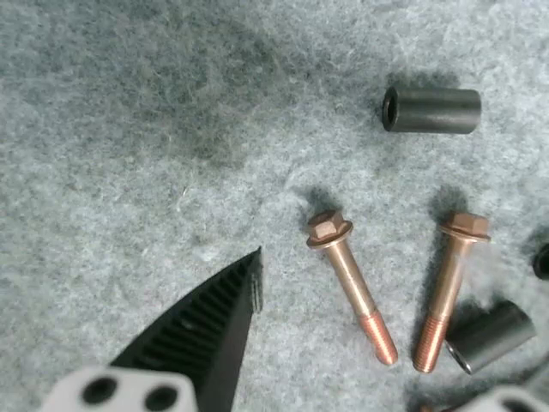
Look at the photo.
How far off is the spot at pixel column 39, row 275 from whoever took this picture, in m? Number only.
0.158
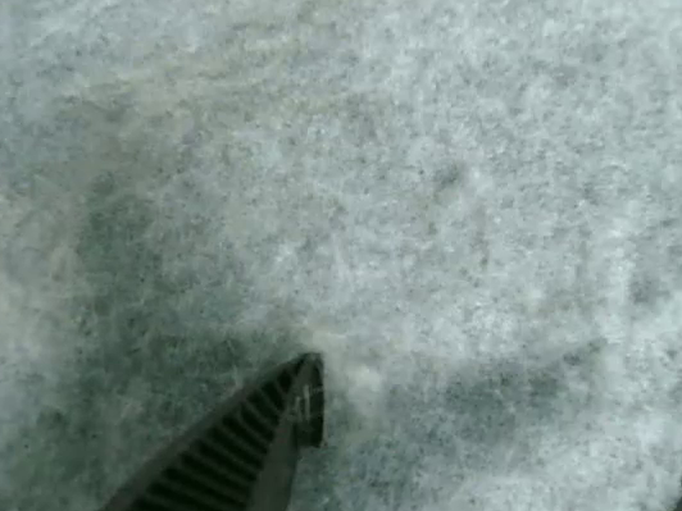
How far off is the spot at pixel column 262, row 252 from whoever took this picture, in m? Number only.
0.158
